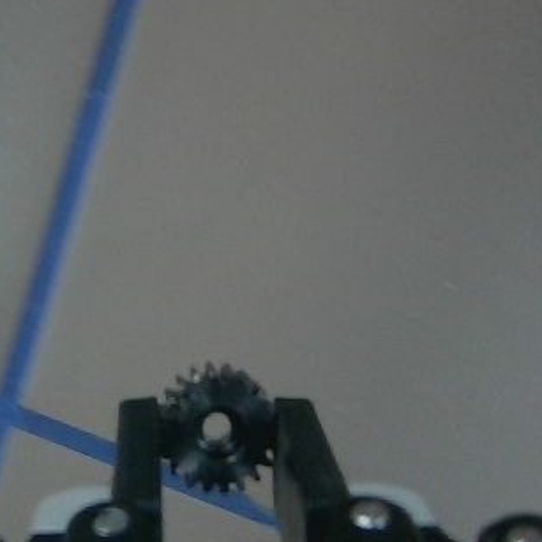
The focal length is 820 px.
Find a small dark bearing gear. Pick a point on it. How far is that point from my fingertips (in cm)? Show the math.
Where the fingertips would meet: pixel (215, 453), depth ≈ 16.0 cm
Small dark bearing gear: pixel (216, 419), depth ≈ 15.3 cm
Forward = object depth - fingertip depth = 15.3 - 16.0 = -0.7 cm
Right of the fingertips ≈ 0.0 cm
Down from the fingertips ≈ -0.9 cm
Total distance = √(forward² + right² + down²) = √((-0.7)² + 0.0² + (-0.9)²) = 1.1 cm
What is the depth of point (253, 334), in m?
0.320
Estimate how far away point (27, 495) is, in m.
0.344
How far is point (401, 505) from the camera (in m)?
0.120
